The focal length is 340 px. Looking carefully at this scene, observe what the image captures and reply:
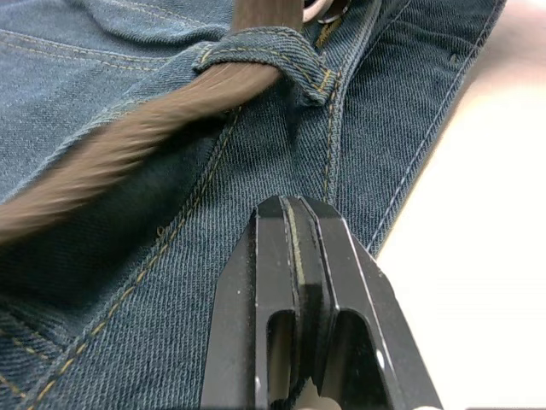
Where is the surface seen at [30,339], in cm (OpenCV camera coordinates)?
(-5.6, 3.1, 7.7)

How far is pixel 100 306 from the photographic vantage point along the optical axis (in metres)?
0.085

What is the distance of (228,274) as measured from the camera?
0.210 ft

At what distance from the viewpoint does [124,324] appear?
8.0cm

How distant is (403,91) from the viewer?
0.118 m

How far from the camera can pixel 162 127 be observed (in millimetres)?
84

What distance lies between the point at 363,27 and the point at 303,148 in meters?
0.053

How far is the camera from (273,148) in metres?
0.107

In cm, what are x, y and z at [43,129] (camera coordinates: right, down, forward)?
(-7.6, -2.5, 11.1)

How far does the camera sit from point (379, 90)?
0.385ft

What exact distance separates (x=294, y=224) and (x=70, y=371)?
0.058 m

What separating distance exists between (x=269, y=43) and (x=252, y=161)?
3.4cm

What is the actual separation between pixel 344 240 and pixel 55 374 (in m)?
0.068

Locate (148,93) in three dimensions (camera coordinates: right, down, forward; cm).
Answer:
(-3.8, -3.4, 10.2)

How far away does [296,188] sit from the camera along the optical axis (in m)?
0.103

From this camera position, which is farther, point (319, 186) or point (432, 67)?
point (432, 67)

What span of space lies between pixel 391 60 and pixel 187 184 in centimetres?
8.8

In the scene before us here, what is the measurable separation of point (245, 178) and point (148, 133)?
0.106ft

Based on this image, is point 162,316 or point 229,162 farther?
point 229,162

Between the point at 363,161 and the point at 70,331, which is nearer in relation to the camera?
the point at 70,331

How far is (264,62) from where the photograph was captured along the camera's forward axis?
0.093 metres
